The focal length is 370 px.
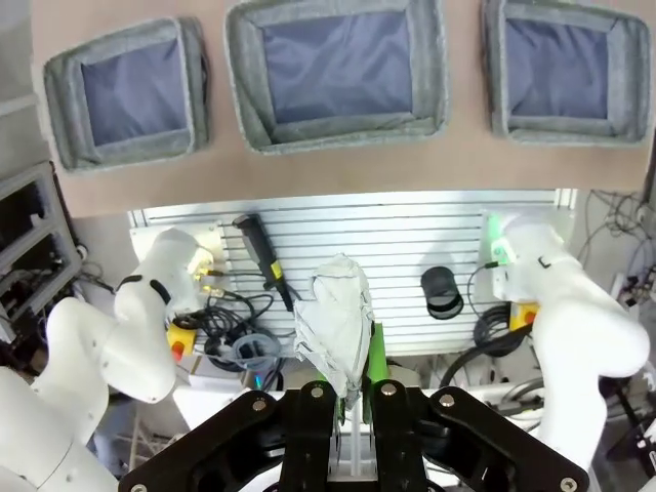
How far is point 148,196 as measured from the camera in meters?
0.63

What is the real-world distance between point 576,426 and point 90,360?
73.8 centimetres

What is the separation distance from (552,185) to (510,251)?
194 millimetres

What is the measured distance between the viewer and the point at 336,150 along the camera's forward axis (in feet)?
1.89

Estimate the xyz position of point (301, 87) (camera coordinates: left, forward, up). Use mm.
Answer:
(47, 521, 249)

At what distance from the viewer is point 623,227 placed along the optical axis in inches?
58.98

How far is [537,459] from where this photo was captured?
7.1cm

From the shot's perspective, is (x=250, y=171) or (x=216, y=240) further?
(x=216, y=240)

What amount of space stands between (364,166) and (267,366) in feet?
2.06

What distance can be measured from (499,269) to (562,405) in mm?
392

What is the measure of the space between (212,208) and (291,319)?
34.0 cm

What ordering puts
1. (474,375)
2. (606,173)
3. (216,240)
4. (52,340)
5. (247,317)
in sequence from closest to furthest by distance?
(52,340) → (606,173) → (216,240) → (247,317) → (474,375)

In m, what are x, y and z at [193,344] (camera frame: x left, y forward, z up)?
(0.387, 0.961, -0.254)

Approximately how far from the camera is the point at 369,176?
0.59 metres

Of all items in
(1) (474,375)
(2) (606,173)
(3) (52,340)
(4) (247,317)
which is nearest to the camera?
(3) (52,340)

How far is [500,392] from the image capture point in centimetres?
89.8

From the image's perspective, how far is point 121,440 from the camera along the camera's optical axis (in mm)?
2305

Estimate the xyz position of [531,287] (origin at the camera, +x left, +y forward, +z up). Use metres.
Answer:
(-0.387, 0.654, -0.067)

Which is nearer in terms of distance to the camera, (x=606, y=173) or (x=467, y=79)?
(x=467, y=79)

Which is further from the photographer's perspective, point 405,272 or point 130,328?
point 405,272

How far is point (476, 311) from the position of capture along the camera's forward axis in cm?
88.8

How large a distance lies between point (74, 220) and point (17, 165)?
51.3 cm

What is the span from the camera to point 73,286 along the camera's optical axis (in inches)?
69.93
